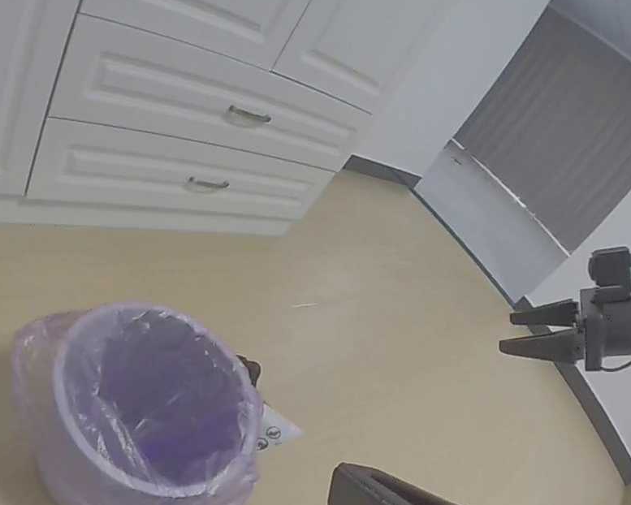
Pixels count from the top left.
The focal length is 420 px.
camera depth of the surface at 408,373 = 121.7 centimetres
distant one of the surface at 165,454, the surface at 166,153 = the surface at 166,153
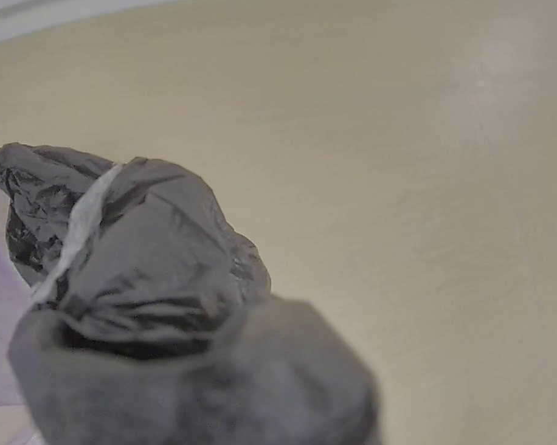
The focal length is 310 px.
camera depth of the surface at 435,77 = 53.1 centimetres
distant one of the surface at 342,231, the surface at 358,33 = the surface at 358,33
